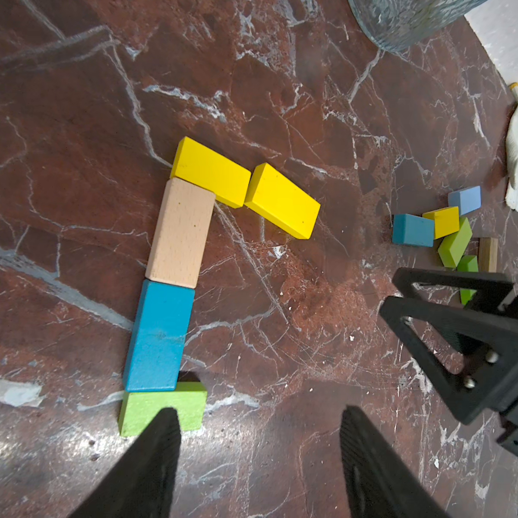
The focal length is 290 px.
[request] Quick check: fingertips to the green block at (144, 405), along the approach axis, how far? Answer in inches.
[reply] about 2.1 inches
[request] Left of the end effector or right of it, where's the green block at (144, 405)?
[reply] left
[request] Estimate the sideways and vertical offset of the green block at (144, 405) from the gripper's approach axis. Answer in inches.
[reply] left: 2.7 inches / down: 2.5 inches
